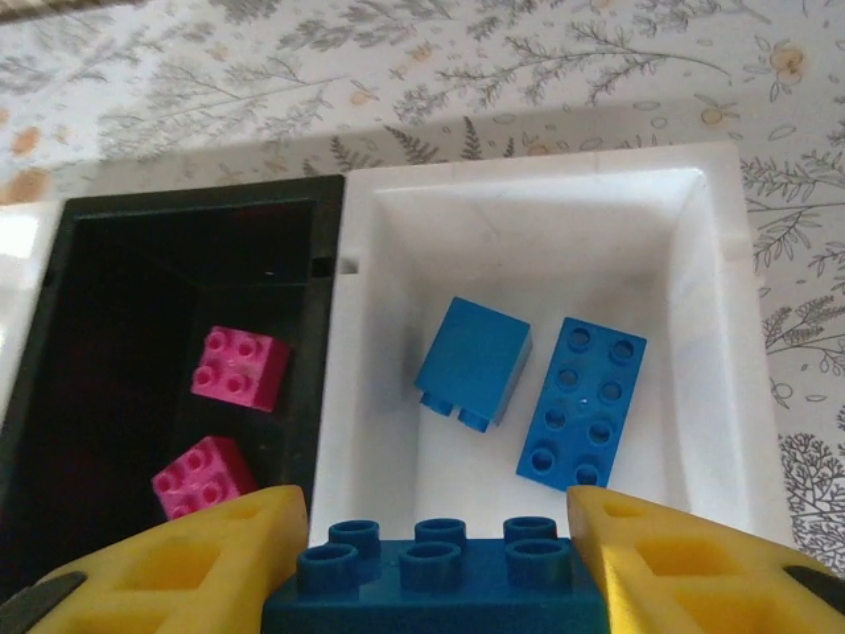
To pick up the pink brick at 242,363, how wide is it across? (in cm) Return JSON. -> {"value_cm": 3.6}
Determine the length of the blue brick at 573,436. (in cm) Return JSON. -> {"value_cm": 6.2}
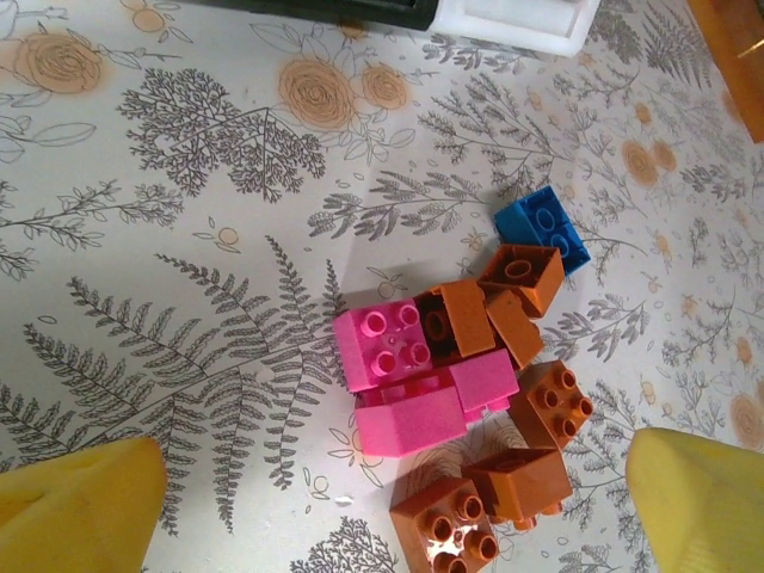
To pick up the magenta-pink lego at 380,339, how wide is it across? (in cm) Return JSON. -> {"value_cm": 3.5}
